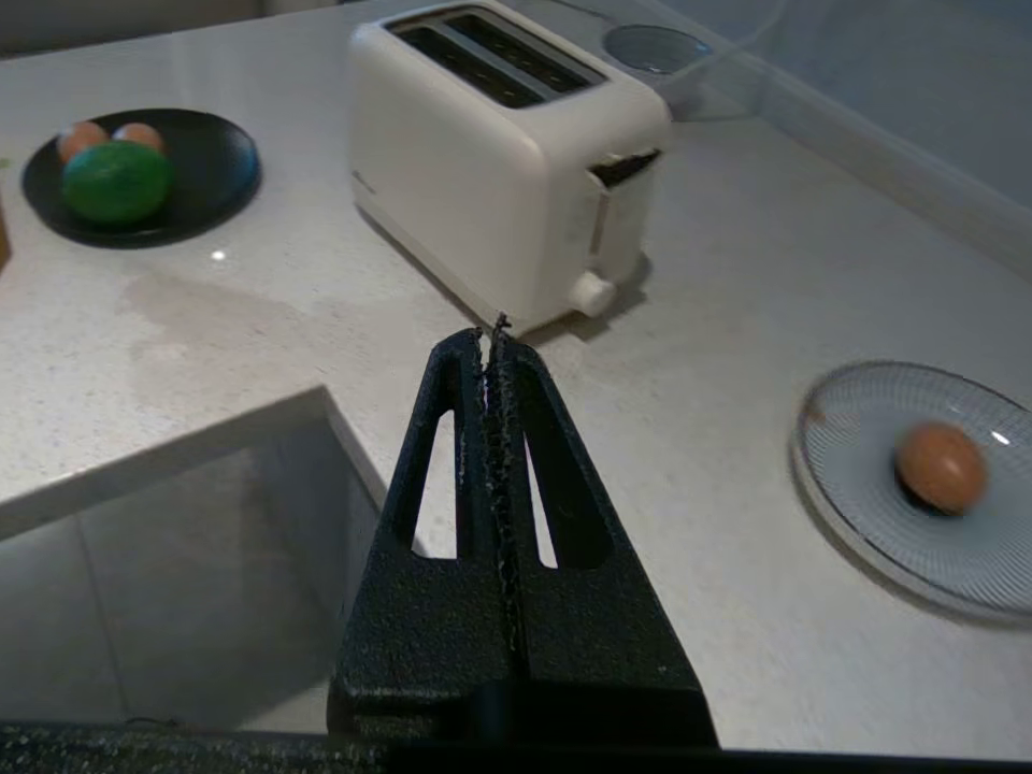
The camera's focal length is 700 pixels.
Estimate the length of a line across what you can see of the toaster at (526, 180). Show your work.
Physical span ~ 23.6 cm
Opposite edges: (350, 83), (642, 245)
Span in the image = sqrt((642 - 350)**2 + (245 - 83)**2) = 334 px
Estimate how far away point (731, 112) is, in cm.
71.8
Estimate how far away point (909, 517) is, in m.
0.410
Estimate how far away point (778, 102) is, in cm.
71.0
